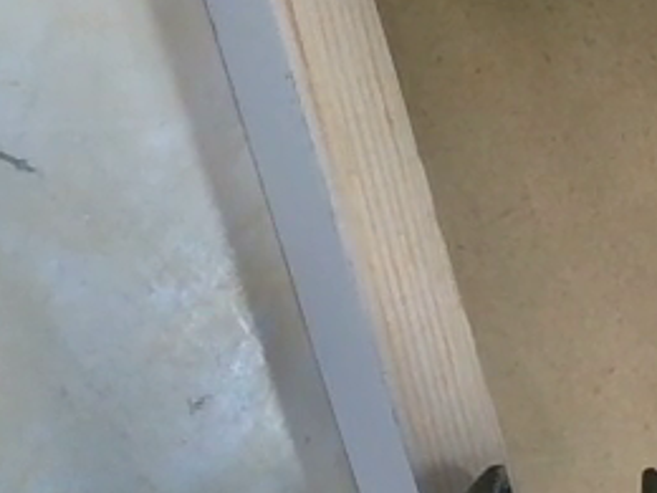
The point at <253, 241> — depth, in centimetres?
Approximately 16.3 centimetres
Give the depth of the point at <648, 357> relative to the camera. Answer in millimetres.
Approximately 180 millimetres
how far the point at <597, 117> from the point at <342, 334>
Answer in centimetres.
Approximately 6.0 centimetres
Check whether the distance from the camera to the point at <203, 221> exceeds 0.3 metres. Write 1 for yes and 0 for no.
0
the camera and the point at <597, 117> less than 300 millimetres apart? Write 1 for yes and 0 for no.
1
